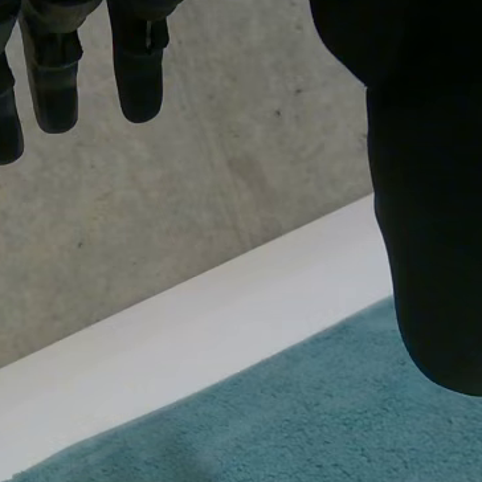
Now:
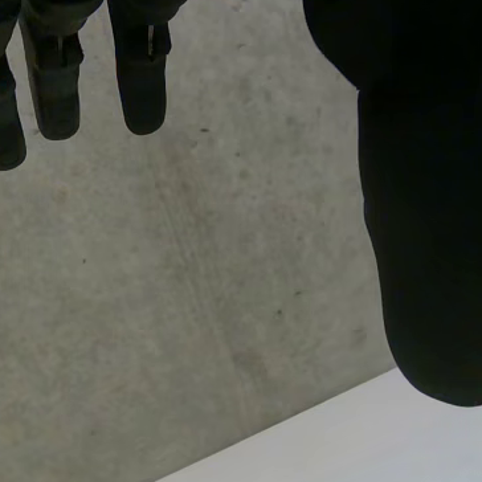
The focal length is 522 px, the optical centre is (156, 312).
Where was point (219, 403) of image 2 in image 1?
[214, 214]
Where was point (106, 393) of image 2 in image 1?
[92, 201]
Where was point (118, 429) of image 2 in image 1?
[107, 241]
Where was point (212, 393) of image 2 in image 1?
[207, 203]
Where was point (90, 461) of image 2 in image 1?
[80, 275]
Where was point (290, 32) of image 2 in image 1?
out of view
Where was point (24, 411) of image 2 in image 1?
[5, 219]
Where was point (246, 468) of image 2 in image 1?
[245, 270]
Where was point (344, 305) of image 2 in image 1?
[350, 105]
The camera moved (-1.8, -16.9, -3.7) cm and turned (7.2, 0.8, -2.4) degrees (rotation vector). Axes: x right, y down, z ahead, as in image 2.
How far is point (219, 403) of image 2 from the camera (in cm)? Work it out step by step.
In image 1: (214, 214)
Lens distortion: small
Without the rotation = (214, 214) rotated by (-7.2, -0.8, 2.4) degrees = (208, 283)
Parallax in y = 283 - 403 = -120 px
Pixels from centre = 283 - 312 = -29 px
Depth = (focal length · move down - pixels from centre · move ahead) / parallax = (522 · (-16.9) - (-29) · (-3.7)) / (-120) = (-8821.8 - 107.3) / (-120) = -8929.1 / (-120) = 74.4 cm
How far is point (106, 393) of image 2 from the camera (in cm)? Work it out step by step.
In image 1: (92, 201)
Lens distortion: small
Without the rotation = (92, 201) rotated by (-7.2, -0.8, 2.4) degrees = (89, 265)
Parallax in y = 265 - 393 = -128 px
Pixels from centre = 265 - 312 = -47 px
Depth = (focal length · move down - pixels from centre · move ahead) / parallax = (522 · (-16.9) - (-47) · (-3.7)) / (-128) = (-8821.8 - 173.9) / (-128) = -8995.7 / (-128) = 70.3 cm
